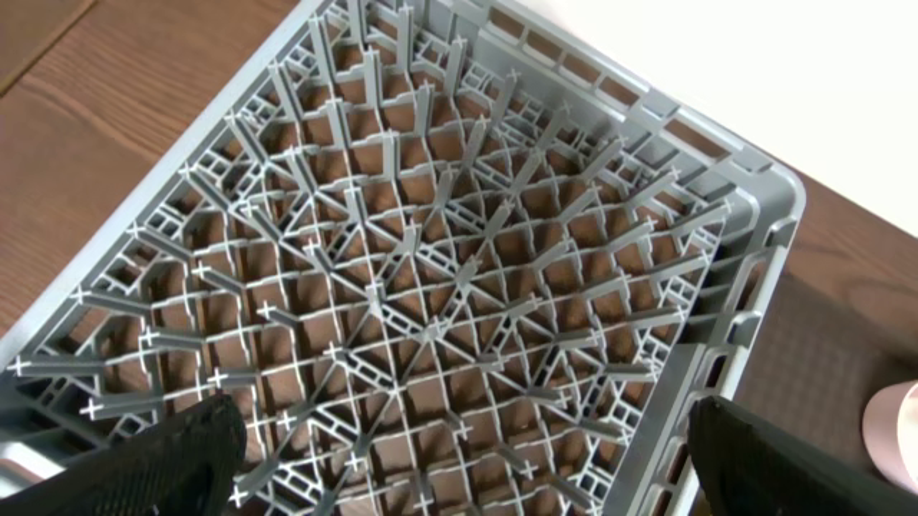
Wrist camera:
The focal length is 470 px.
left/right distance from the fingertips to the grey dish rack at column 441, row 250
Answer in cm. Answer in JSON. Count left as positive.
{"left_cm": 2.0}

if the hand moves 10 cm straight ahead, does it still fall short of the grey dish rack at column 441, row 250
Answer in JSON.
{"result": true}

